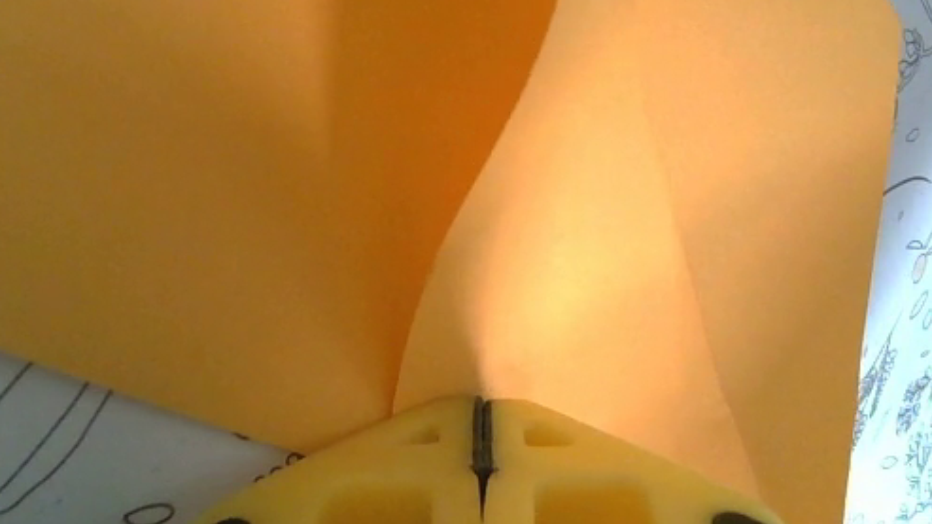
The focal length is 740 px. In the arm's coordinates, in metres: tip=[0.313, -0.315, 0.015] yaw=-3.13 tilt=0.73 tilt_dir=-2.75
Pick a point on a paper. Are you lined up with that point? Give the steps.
Paper: at (197, 144)
Where the gripper would land, going straight down: (475, 432)
Error right in the picture ≈ -0.033 m
Error up in the picture ≈ 0.042 m
Picture right, in the arm's axes = (cos(yaw), sin(yaw)) = (cos(-3.13), sin(-3.13)) = (-1.000, -0.012)
Picture up, in the arm's axes = (-sin(yaw), cos(yaw)) = (0.012, -1.000)
Move = error right × picture right + error up × picture up = -0.033 × (-1.000, -0.012) + 0.042 × (0.012, -1.000) = (0.034, -0.042) m
New position = tip + move = (0.313, -0.315) + (0.034, -0.042) = (0.347, -0.357) m
Length of the move = √(0.034² + (-0.042)²) = 0.054 m
Lined up (within 0.02 m)? 0.054 ≥ 0.02, so no
